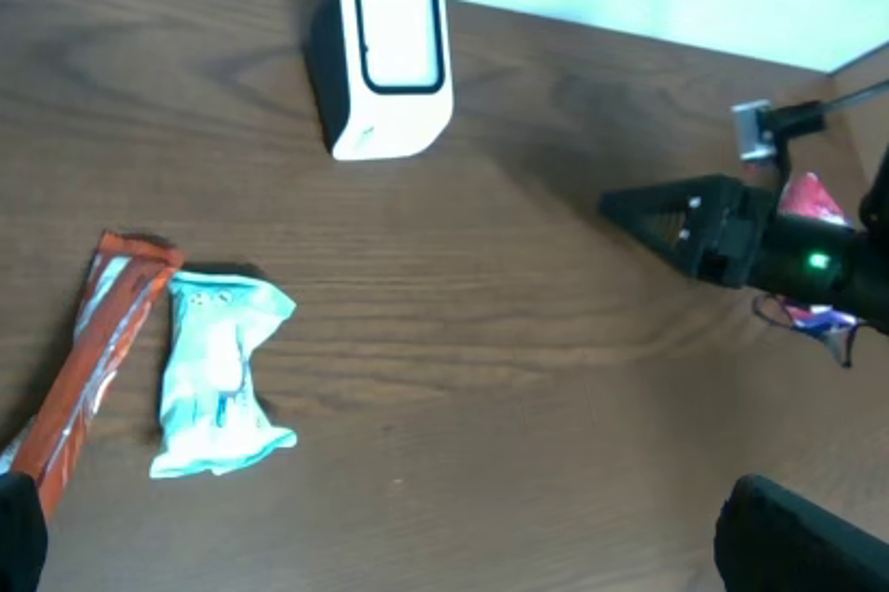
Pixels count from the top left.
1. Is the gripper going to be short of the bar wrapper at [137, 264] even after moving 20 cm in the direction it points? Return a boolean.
True
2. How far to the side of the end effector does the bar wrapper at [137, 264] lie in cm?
Left 14.3 cm.
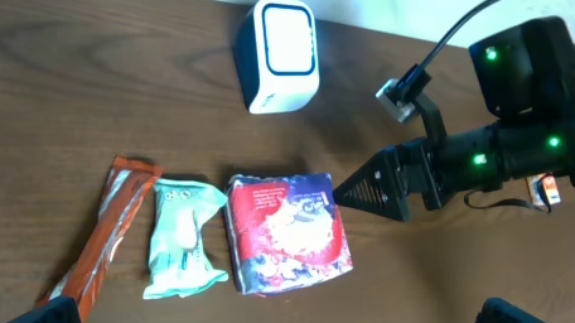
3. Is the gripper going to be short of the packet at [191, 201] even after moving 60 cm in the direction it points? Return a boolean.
False
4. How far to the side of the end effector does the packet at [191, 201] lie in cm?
Left 8.8 cm.
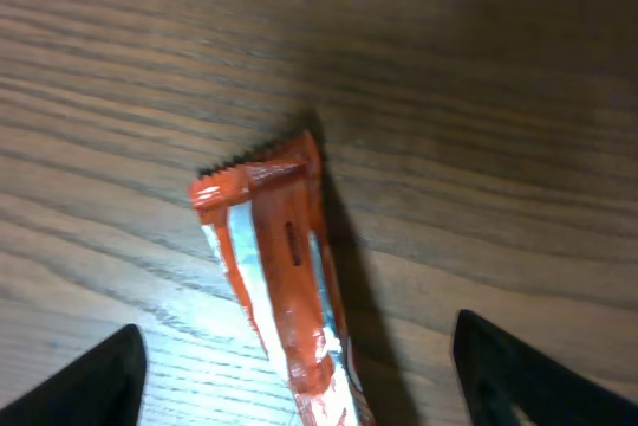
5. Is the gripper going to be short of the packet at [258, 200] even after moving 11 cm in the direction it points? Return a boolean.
False
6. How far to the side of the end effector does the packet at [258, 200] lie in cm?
Left 1.0 cm.
